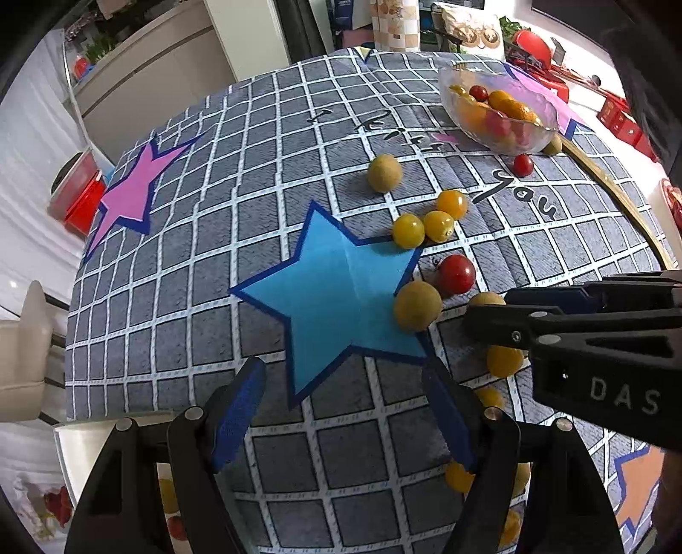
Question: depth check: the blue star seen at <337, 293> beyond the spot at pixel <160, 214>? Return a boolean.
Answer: False

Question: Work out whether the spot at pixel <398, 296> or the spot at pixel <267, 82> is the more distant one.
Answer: From the camera's viewpoint, the farther of the spot at pixel <398, 296> and the spot at pixel <267, 82> is the spot at pixel <267, 82>.

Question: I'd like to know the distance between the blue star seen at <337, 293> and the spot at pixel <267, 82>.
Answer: A straight line from the blue star seen at <337, 293> to the spot at pixel <267, 82> would be 33.7 cm long.

